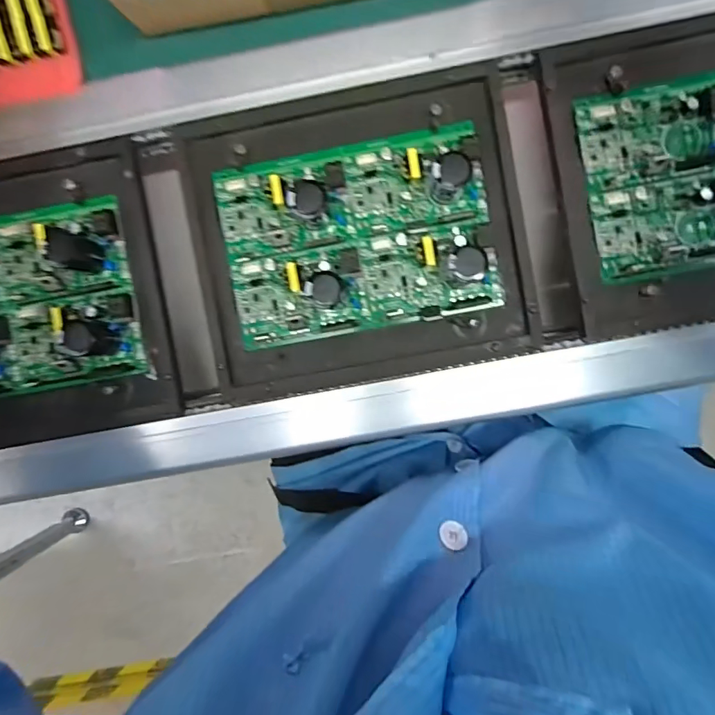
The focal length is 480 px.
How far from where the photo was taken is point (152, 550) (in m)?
1.175

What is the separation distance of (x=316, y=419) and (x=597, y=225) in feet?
1.512

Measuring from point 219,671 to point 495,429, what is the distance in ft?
1.137

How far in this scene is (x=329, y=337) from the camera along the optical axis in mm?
404

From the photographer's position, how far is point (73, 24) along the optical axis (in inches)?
15.22

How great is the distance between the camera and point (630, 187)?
38.6 centimetres

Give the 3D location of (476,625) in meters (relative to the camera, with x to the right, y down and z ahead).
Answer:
(0.055, 0.125, 0.224)

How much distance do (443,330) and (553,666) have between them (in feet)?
0.827

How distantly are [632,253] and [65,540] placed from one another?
1311mm

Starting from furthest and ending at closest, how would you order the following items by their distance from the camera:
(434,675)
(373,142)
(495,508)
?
(373,142), (495,508), (434,675)

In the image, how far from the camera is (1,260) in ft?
1.337

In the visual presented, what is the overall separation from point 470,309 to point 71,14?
15.60 inches

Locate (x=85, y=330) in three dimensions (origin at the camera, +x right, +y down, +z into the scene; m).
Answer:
(-0.205, -0.020, 0.361)

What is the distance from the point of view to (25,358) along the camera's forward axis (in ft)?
1.348

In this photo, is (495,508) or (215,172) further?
(215,172)

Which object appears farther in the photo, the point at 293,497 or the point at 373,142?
the point at 293,497

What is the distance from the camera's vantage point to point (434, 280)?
40.0 cm

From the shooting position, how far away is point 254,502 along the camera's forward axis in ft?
3.816

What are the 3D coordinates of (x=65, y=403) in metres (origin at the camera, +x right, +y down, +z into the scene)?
(-0.249, 0.039, 0.410)

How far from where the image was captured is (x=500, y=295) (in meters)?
0.395

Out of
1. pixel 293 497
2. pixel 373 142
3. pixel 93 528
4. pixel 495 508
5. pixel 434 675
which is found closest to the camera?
pixel 434 675

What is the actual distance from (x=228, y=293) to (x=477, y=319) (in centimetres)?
20.8
